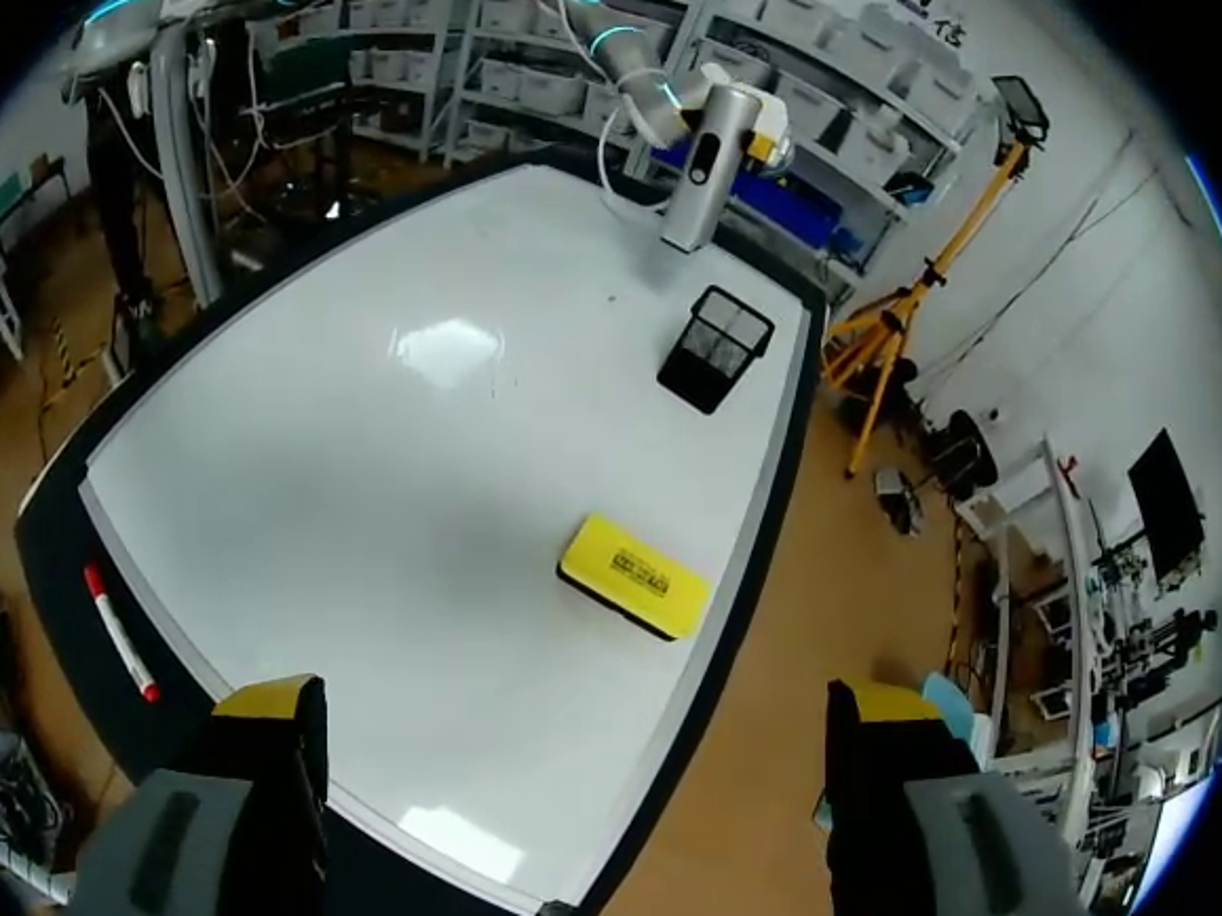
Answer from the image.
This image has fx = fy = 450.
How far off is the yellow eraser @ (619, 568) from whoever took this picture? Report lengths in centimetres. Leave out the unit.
31.4
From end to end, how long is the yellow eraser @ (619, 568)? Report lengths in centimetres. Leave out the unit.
10.9
